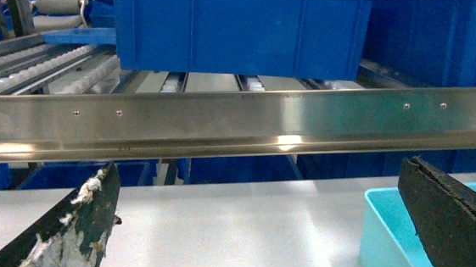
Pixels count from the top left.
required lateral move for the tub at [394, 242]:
Right.
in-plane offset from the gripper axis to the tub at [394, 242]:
Right by 6.0 in / down by 8.9 in.
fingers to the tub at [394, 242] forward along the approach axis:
5.6 in.
